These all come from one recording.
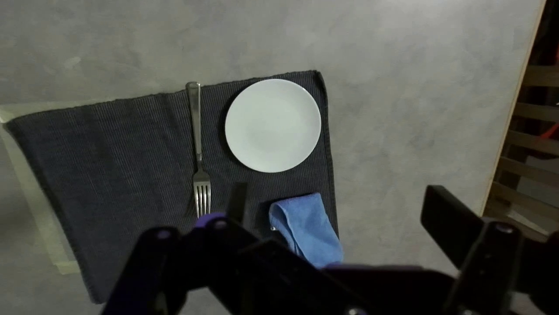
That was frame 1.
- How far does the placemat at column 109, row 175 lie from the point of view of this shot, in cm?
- 45.5 cm
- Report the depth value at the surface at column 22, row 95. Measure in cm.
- 39.8 cm
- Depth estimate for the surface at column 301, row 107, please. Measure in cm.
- 45.7 cm
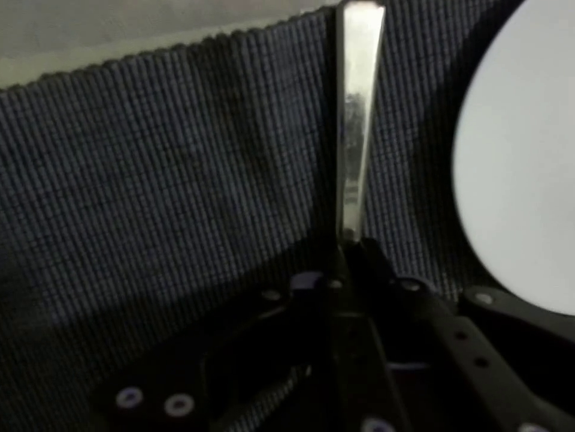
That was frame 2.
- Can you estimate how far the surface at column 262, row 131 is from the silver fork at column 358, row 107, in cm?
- 3.4 cm
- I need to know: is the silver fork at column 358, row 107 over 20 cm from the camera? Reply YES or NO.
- NO
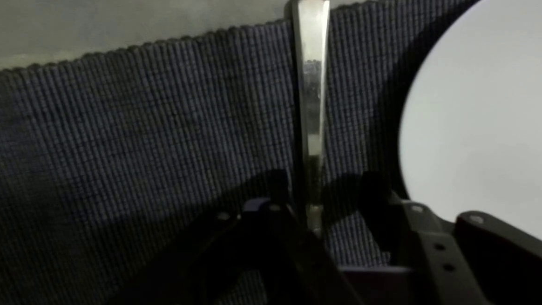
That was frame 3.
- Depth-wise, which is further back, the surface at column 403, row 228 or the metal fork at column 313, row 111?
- the metal fork at column 313, row 111
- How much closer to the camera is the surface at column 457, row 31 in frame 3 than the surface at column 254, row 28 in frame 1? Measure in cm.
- 26.8 cm
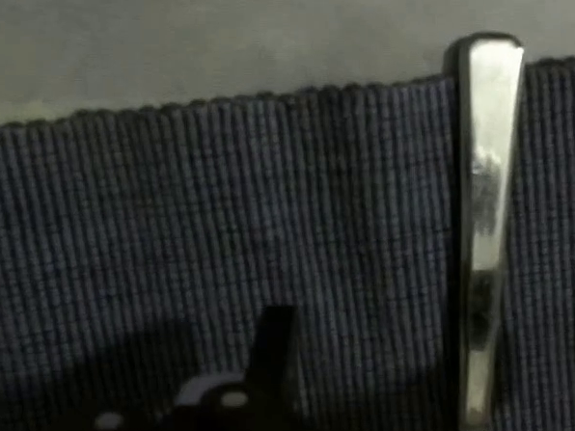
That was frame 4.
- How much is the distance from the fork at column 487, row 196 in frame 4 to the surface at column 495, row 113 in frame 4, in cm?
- 2.0 cm
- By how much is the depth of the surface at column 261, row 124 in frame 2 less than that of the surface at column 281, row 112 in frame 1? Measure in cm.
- 30.5 cm
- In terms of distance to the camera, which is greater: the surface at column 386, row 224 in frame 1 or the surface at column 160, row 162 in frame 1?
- the surface at column 386, row 224 in frame 1
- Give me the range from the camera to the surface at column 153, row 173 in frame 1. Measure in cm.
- 46.5 cm
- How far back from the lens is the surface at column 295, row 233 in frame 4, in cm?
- 18.0 cm
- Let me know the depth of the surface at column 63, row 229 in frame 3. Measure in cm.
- 16.6 cm
